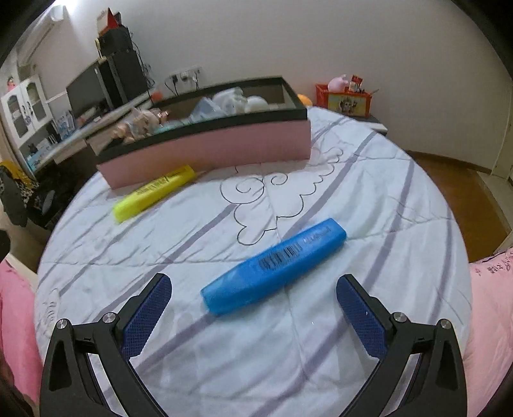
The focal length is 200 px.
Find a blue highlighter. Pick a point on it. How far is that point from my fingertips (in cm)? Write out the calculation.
Where the fingertips would meet: at (254, 274), depth ≈ 12.9 cm
Blue highlighter: at (266, 272), depth ≈ 11.2 cm
Ahead = object depth − fingertip depth = 11.2 − 12.9 = -1.7 cm
Right of the fingertips ≈ 0.7 cm
Down from the fingertips ≈ -0.6 cm
Straight-line distance = √(ahead² + right² + down²) = √((-1.7)² + 0.7² + (-0.6)²) = 1.9 cm
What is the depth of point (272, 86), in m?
0.325
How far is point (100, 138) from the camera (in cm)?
82.2
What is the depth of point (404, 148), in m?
1.258
